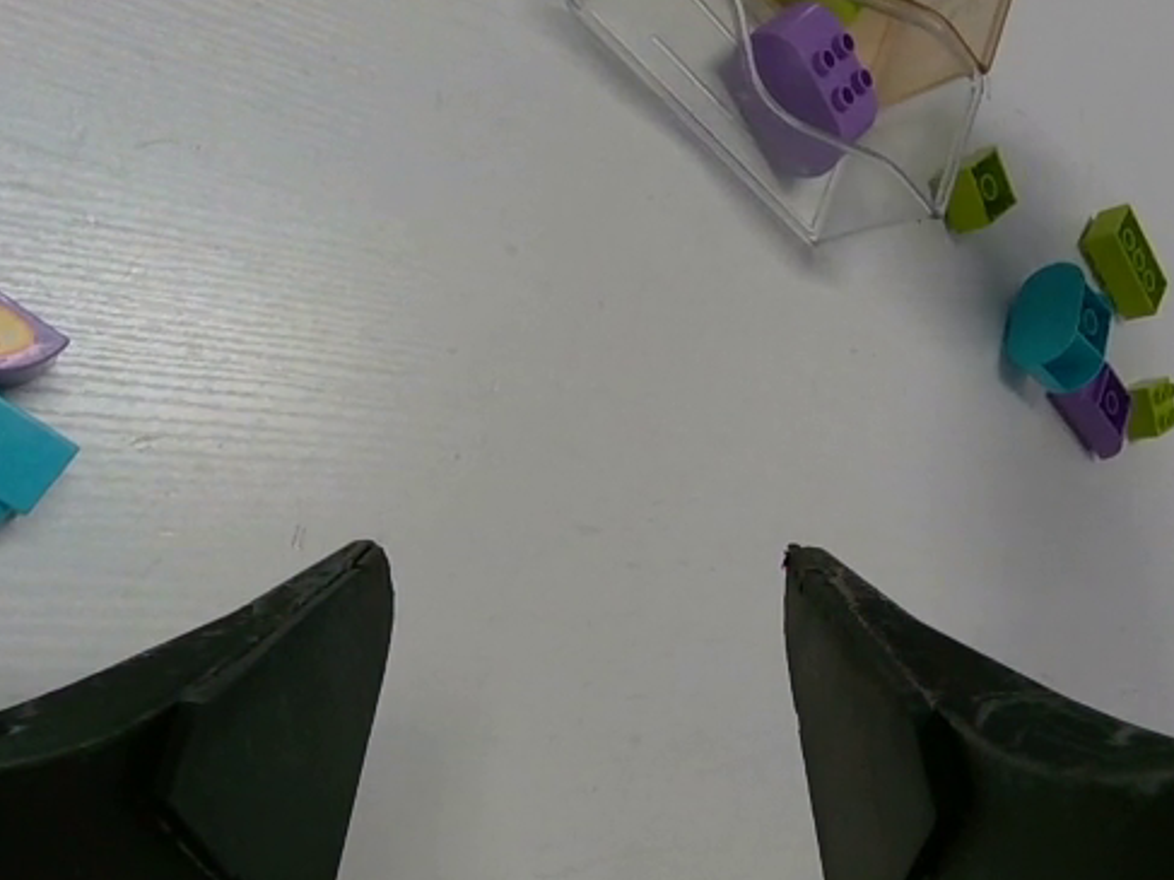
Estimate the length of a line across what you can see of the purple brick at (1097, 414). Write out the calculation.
True size ≈ 3.9 cm
Edges: (1074, 431), (1127, 393)
Size in pixels = √((1127 - 1074)² + (431 - 393)²) = 65 px
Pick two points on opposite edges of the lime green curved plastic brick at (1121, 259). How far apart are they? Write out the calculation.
True size ≈ 6.8 cm
Edges: (1099, 216), (1149, 315)
Size in pixels = √((1149 - 1099)² + (315 - 216)²) = 111 px
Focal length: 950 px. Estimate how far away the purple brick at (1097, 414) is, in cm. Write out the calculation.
Depth = focal length × true size / size in pixels = 950 × 3.9 / 65 = 57.0 cm
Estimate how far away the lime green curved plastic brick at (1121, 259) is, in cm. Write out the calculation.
Depth = focal length × true size / size in pixels = 950 × 6.8 / 111 = 58.2 cm
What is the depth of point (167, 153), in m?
0.264
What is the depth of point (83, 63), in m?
0.252
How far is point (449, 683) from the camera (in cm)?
30.3
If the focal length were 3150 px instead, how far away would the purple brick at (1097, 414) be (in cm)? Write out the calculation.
Depth = focal length × true size / size in pixels = 3150 × 3.9 / 65 = 189.0 cm
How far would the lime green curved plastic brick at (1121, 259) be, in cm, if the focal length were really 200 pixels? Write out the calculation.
Depth = focal length × true size / size in pixels = 200 × 6.8 / 111 = 12.3 cm
